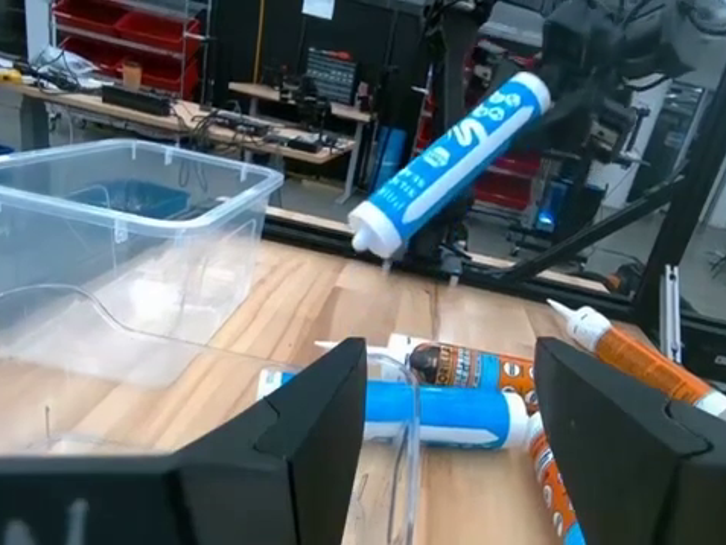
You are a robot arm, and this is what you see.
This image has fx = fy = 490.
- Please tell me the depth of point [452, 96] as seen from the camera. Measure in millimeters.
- 692 millimeters.
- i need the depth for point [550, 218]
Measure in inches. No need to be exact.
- 165 inches.
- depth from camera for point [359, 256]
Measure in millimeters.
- 787 millimeters.
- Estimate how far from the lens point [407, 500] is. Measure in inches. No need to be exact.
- 14 inches.
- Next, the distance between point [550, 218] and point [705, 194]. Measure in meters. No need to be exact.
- 3.72 meters.
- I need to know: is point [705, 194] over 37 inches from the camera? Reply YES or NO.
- NO.
